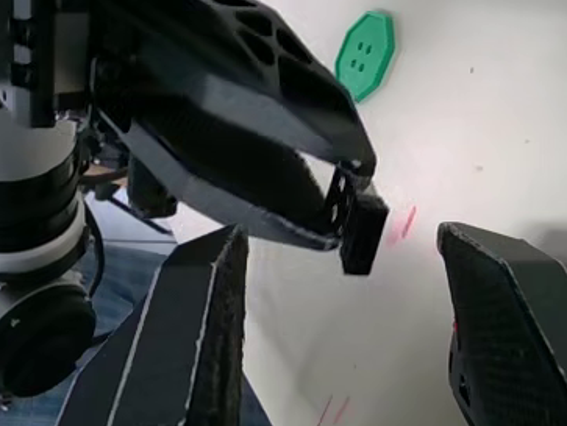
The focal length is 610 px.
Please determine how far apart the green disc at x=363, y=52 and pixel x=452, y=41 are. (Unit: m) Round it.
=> 0.06
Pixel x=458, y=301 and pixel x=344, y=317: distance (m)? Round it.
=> 0.19
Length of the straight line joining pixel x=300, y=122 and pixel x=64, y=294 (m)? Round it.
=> 0.24
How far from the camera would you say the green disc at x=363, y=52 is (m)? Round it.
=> 0.31
